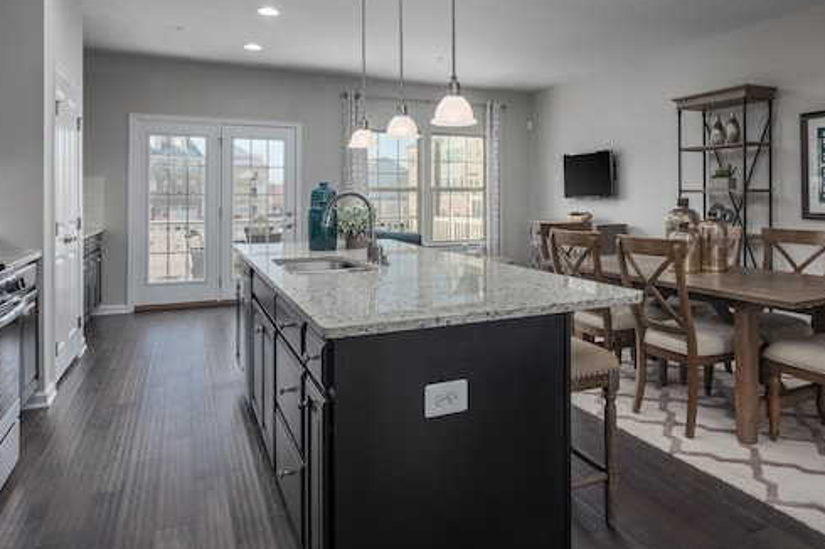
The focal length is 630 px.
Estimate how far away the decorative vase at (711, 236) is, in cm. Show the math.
Endpoints: (711, 209), (716, 272)
Actual size ~ 36.3 cm
Size in the image = sqrt((716 - 711)**2 + (272 - 209)**2) = 63 px
Depth = focal length * actual size / size in the image = 630 * 36.3 / 63 = 363.0 cm
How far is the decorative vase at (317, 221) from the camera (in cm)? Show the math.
Endpoints: (322, 181), (322, 251)
Actual size ~ 40.4 cm
Size in the image = 251 - 181 = 70 px
Depth = focal length * actual size / size in the image = 630 * 40.4 / 70 = 363.6 cm
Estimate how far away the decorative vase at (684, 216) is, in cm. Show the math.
Endpoints: (681, 196), (681, 231)
Actual size ~ 20.0 cm
Size in the image = 231 - 196 = 35 px
Depth = focal length * actual size / size in the image = 630 * 20.0 / 35 = 360.0 cm
